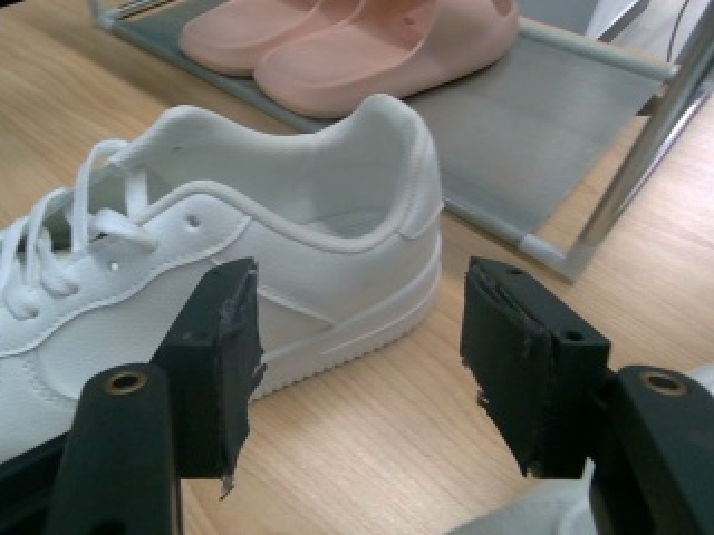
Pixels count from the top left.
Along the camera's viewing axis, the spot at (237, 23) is 39 cm out.
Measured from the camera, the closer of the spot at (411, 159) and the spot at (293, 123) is the spot at (411, 159).
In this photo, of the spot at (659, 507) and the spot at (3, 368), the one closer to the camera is the spot at (659, 507).
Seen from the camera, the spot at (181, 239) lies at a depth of 15 cm.
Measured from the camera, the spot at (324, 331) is 20 cm away.
